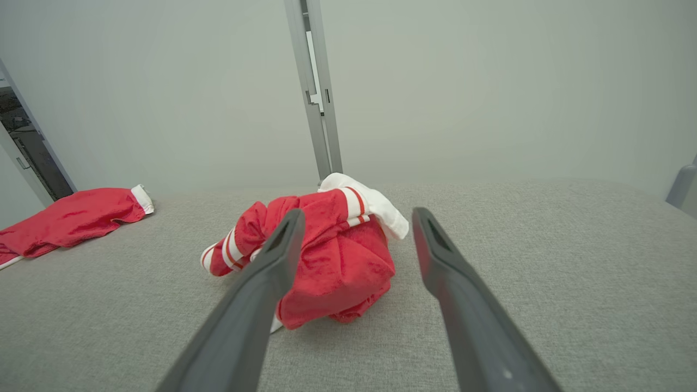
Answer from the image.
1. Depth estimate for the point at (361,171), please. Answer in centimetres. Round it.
79 cm
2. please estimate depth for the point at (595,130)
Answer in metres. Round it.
0.64 m
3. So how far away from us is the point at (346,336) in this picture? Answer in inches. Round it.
9 in
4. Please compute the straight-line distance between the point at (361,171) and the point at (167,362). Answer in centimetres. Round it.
64 cm
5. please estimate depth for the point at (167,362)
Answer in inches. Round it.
9 in
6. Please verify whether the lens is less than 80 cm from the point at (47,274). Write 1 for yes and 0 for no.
1
